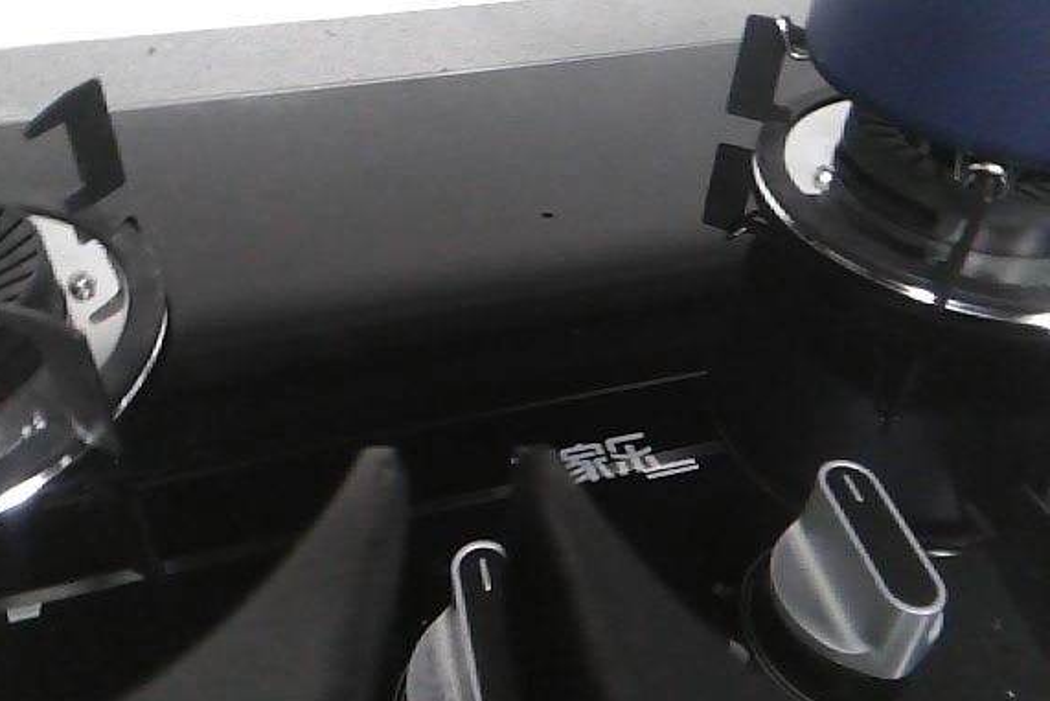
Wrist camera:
Q1. Would the silver knob at (859, 595) make it through a 10 cm-wide passage?
[A] Yes [B] No
A1. [A]

Q2. How far is the silver knob at (859, 595) from where the picture was taken?
[A] 35.0 cm [B] 22.0 cm
A2. [B]

